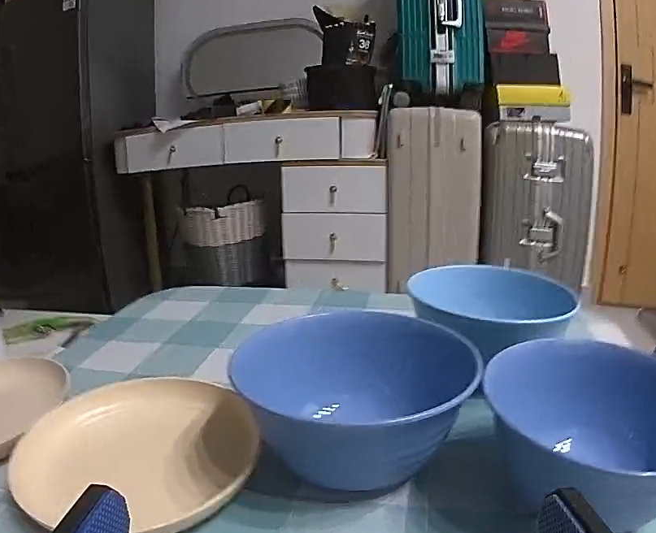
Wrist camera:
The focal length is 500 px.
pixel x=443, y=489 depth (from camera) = 31 cm
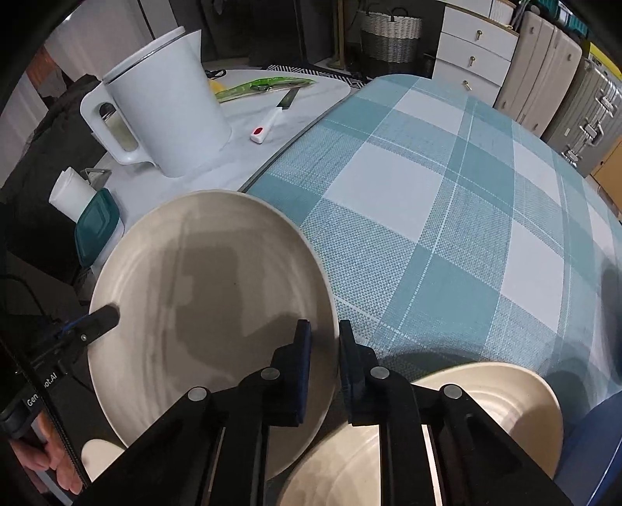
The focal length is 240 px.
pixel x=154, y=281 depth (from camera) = 16 cm
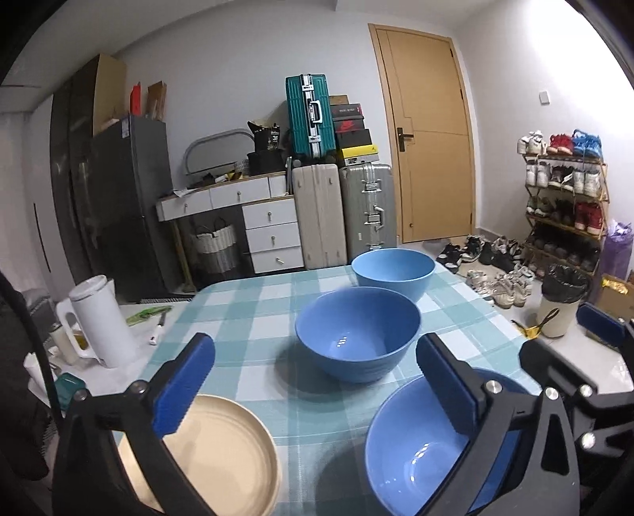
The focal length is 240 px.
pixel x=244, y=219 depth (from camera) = 152 cm
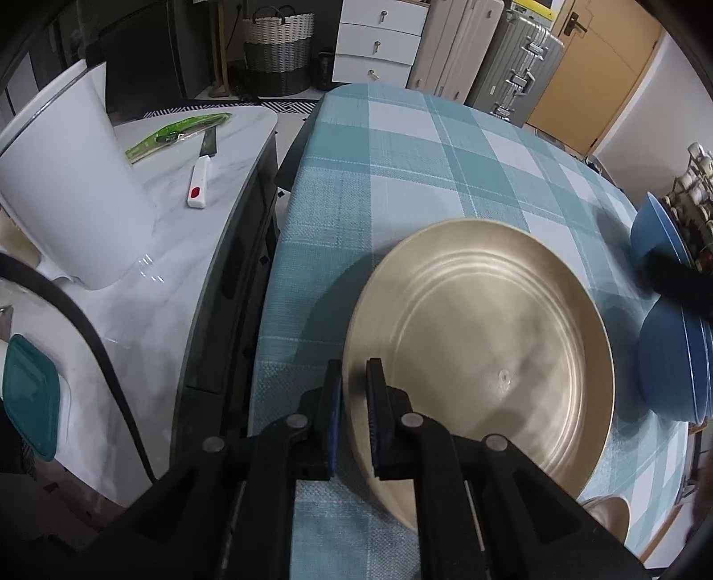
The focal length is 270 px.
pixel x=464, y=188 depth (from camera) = 21 cm
